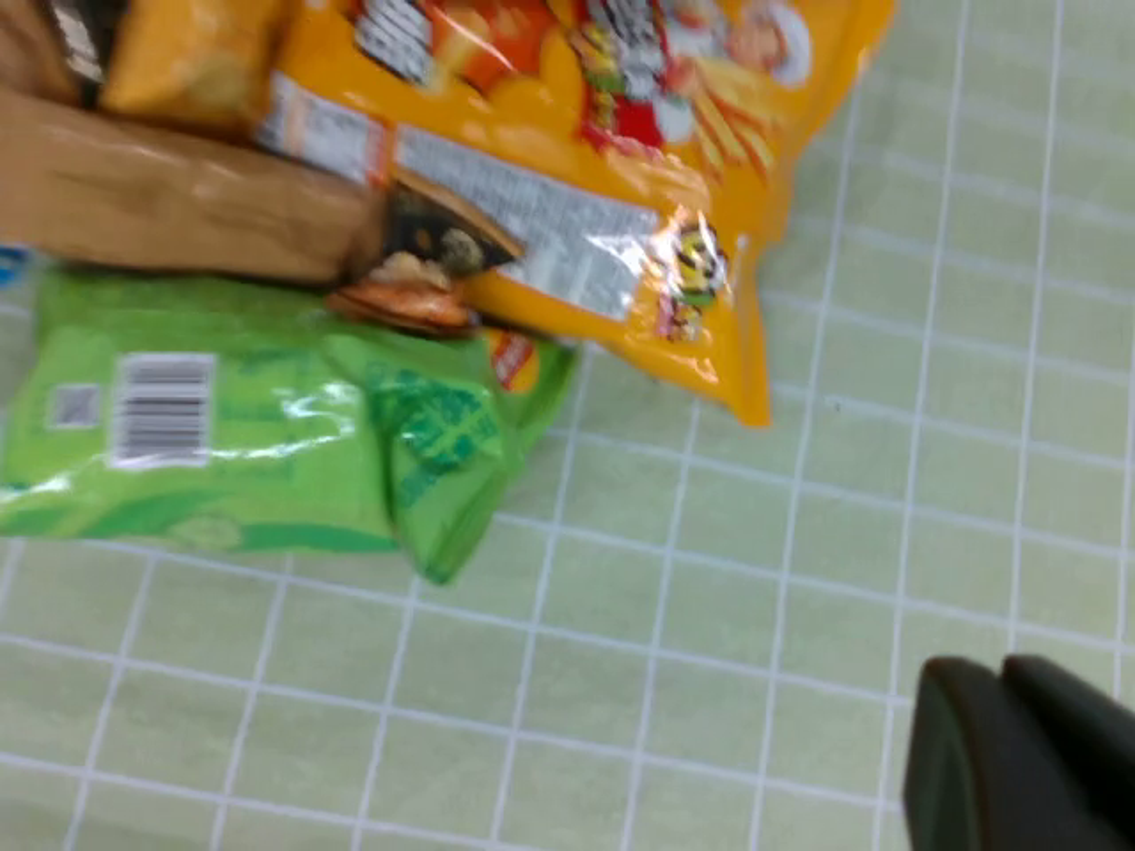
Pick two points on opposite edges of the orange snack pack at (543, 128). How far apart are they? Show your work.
Physical span: about 20.2 cm
Edge pixels: (284, 50), (788, 202)
Apparent span = sqrt((788 - 284)^2 + (202 - 50)^2) = 526 px
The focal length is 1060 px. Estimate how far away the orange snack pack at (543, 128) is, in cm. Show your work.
Distance from the camera = focal length * physical span / apparent span = 1060 * 20.2 / 526 = 40.7 cm
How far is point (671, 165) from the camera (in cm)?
39.9
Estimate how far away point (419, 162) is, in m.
0.400
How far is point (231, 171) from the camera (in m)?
0.381
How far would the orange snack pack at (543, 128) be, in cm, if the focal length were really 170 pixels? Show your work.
Distance from the camera = focal length * physical span / apparent span = 170 * 20.2 / 526 = 6.5 cm
